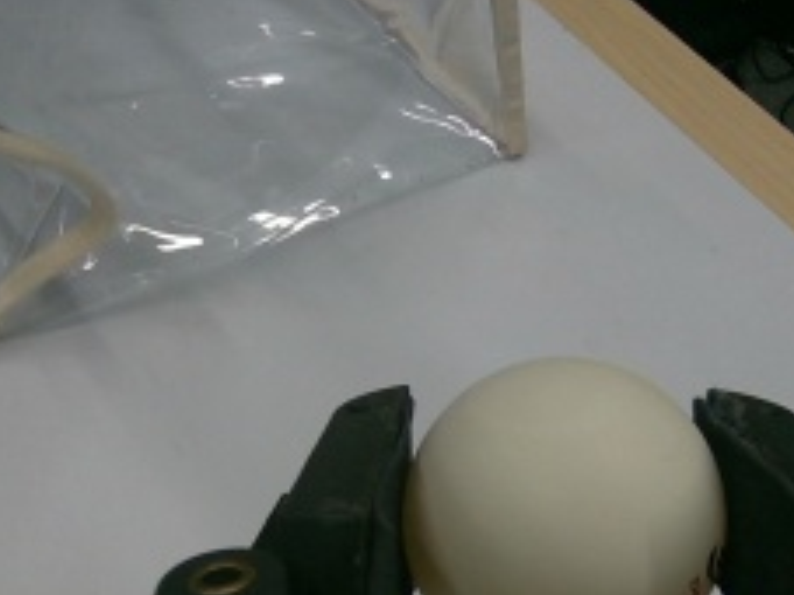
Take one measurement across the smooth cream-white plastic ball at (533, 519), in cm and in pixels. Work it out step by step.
Physical size ≈ 3.6 cm
Edges: (407, 519), (722, 519)
Size in pixels = 722 - 407 = 315 px
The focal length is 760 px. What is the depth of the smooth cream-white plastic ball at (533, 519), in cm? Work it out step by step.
Depth = focal length * physical size / size in pixels = 760 * 3.6 / 315 = 8.7 cm
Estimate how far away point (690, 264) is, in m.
0.35
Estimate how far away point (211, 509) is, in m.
0.24
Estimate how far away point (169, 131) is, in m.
0.33
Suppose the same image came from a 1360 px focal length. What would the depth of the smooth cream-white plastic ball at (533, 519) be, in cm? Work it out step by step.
Depth = focal length * physical size / size in pixels = 1360 * 3.6 / 315 = 15.5 cm
